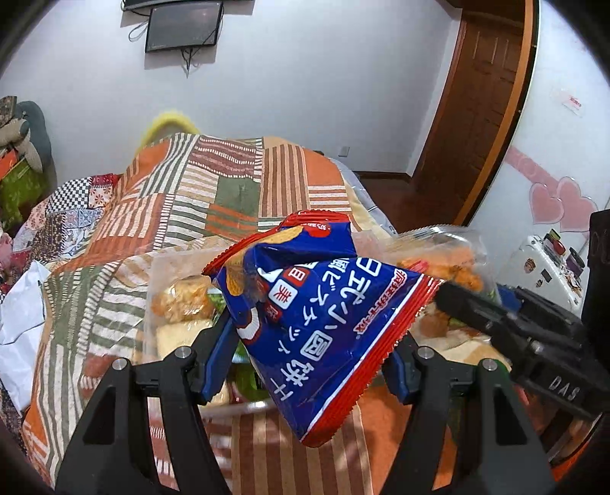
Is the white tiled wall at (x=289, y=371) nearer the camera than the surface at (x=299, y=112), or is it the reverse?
not in the image
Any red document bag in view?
no
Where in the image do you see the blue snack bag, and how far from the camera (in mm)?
(x=324, y=316), 75 millimetres
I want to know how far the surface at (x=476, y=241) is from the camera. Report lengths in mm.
130 millimetres
